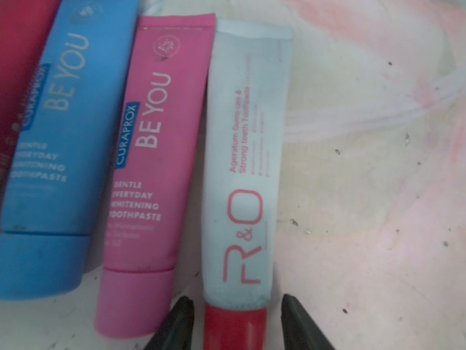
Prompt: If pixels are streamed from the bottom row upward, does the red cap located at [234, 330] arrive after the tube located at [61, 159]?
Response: No

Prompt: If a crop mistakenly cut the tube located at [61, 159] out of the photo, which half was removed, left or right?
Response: Left

